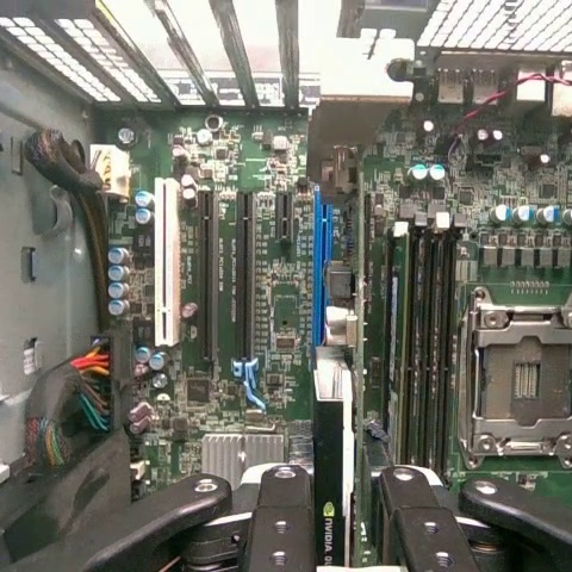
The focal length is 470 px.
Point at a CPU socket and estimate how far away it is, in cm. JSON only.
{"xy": [524, 370], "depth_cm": 26.0}
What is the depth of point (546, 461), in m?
0.266
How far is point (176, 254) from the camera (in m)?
0.248
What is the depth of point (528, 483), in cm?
26.7
